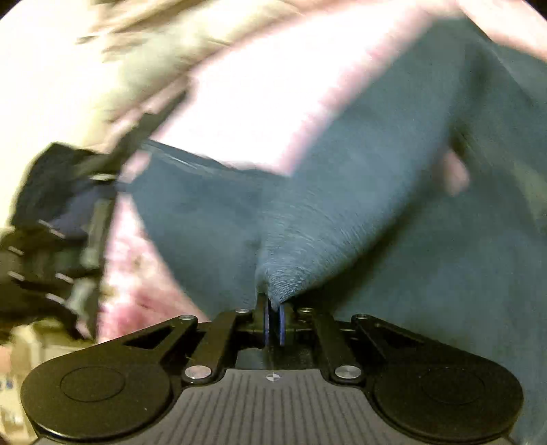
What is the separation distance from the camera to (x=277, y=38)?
0.401 metres

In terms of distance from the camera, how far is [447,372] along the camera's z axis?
0.157 ft

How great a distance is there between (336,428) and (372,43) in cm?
43.9

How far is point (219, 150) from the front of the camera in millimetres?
367

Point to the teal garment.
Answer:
[359, 212]

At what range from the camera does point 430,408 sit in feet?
0.125

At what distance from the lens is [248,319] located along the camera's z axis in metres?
0.094

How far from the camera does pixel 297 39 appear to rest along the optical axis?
372 mm

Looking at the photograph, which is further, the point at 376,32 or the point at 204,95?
the point at 204,95

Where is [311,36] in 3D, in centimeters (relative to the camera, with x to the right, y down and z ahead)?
(8.0, -36.4, 35.5)

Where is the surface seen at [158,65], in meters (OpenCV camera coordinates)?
(-0.306, -0.473, 0.539)

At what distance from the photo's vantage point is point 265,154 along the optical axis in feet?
1.040

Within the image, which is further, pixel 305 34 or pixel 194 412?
pixel 305 34

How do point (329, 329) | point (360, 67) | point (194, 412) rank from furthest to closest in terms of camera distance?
point (360, 67)
point (329, 329)
point (194, 412)

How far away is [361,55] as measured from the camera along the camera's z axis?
287mm

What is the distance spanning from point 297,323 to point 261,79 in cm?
40.7

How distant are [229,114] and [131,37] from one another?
24.83 inches

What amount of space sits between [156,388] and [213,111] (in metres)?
0.449
